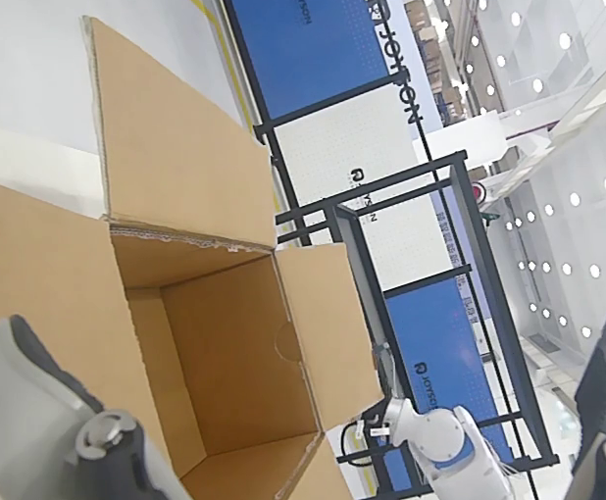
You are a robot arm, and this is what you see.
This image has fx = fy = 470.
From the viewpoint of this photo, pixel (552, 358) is 588 cm away.
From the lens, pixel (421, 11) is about 585 cm away.
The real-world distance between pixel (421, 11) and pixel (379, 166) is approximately 361 cm.
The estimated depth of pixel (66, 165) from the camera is 55 cm.
